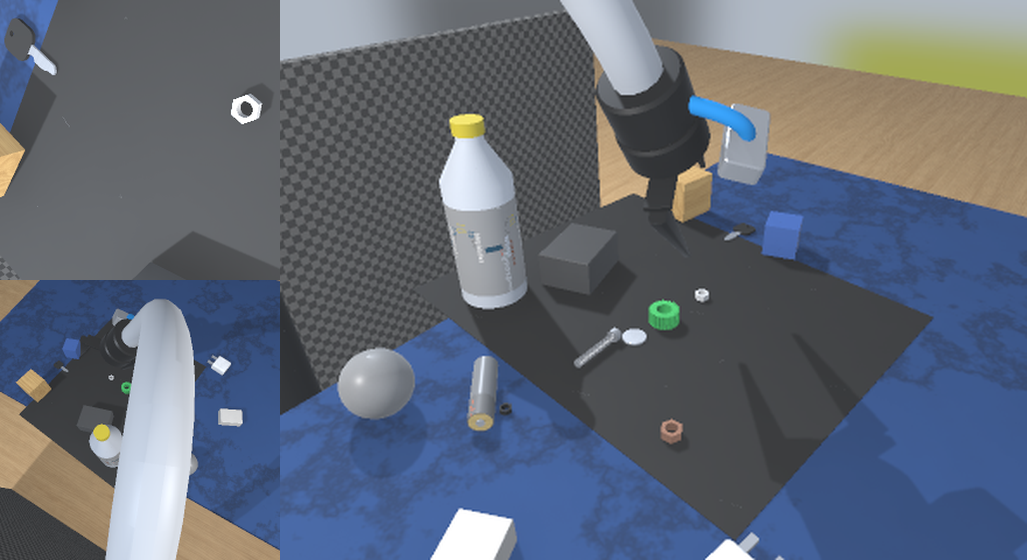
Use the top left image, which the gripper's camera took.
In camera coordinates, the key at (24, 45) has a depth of 25.5 centimeters.
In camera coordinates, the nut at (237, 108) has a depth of 18.1 centimeters.
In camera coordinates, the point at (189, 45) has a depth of 19.3 centimeters.
